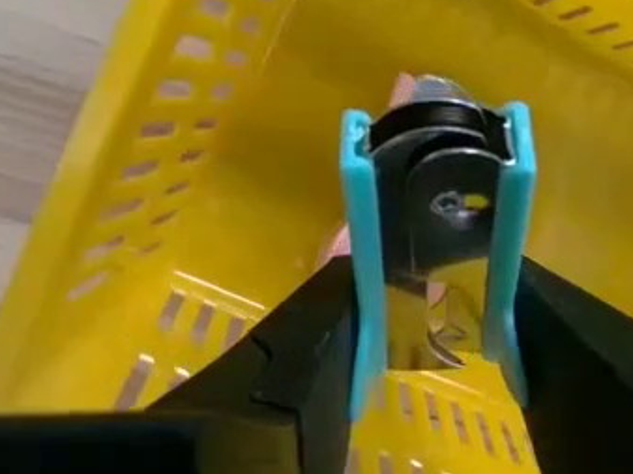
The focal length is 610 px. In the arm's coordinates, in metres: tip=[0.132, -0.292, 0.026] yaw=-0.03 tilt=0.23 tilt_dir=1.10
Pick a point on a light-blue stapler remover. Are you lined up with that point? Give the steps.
Light-blue stapler remover: pixel (435, 193)
Where the gripper would land: (438, 278)
Error right in the picture ≈ -0.005 m
Error up in the picture ≈ 0.020 m
Picture right, in the arm's axes = (cos(yaw), sin(yaw)) = (cos(-0.03), sin(-0.03)) = (1.000, -0.030)
Picture up, in the arm's axes = (-sin(yaw), cos(yaw)) = (0.030, 1.000)
Move = error right × picture right + error up × picture up = -0.005 × (1.000, -0.030) + 0.020 × (0.030, 1.000) = (-0.004, 0.020) m
Goal = tip + move = (0.132, -0.292) + (-0.004, 0.020) = (0.128, -0.272) m
Length of the move = √((-0.004)² + 0.020²) = 0.02040 m
Lined up (within 0.02 m)? 0.02040 ≥ 0.02, so no
